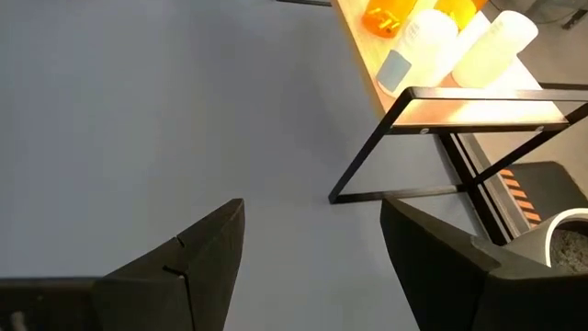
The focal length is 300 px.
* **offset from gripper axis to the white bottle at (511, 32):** Right: 16.0 cm; up: 7.0 cm.
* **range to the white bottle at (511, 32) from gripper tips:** 23.3 cm.
